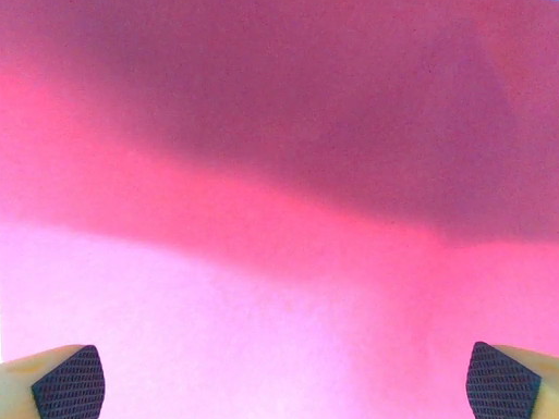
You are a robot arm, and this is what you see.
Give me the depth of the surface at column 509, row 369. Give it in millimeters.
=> about 78 millimeters
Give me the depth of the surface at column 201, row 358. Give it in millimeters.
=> about 137 millimeters
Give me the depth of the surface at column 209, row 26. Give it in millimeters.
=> about 104 millimeters
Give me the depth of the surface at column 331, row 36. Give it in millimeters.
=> about 103 millimeters
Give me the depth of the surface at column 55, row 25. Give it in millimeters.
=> about 105 millimeters
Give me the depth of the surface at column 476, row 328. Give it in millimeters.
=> about 129 millimeters
